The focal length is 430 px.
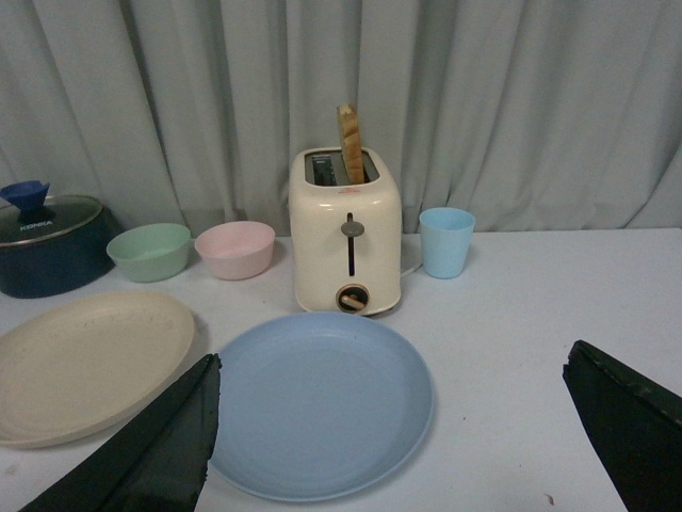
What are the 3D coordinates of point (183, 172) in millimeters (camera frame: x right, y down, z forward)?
(-247, -139, 663)

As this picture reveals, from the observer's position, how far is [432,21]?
0.553m

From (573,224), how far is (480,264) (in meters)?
0.219

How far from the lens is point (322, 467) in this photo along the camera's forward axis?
35.4 centimetres

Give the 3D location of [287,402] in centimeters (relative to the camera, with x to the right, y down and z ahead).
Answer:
(-5.3, 13.8, 41.3)

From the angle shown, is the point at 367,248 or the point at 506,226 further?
the point at 506,226

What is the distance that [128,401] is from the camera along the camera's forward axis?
420mm

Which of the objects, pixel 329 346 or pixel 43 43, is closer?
pixel 329 346

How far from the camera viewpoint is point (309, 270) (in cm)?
49.7

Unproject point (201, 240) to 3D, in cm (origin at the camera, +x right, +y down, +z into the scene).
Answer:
(-21.4, -3.2, 64.9)

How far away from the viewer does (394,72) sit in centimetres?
56.0

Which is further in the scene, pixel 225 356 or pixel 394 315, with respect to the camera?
pixel 394 315

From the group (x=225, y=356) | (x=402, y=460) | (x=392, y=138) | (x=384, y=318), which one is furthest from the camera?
(x=392, y=138)

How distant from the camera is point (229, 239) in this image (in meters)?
0.683

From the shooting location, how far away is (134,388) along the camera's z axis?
1.428ft

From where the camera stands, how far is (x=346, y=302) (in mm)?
502

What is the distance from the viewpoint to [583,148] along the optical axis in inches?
25.31

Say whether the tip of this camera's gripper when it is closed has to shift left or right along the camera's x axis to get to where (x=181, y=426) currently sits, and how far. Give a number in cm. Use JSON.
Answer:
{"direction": "left", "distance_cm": 4.0}

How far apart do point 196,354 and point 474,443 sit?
0.310m

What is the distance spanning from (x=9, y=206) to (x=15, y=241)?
13.1 centimetres

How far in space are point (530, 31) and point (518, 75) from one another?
54mm

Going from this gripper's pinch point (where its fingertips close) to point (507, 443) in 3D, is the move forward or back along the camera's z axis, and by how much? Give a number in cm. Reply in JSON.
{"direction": "forward", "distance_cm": 27.6}

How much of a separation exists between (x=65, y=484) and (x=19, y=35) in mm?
687

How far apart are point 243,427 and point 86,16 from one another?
0.529 m

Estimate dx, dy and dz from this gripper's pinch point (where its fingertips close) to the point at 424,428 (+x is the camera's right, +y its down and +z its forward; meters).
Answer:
(0.063, 0.121, 0.264)

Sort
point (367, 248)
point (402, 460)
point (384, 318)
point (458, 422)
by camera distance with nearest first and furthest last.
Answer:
point (402, 460)
point (458, 422)
point (367, 248)
point (384, 318)

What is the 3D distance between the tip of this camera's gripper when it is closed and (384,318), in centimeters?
44.3
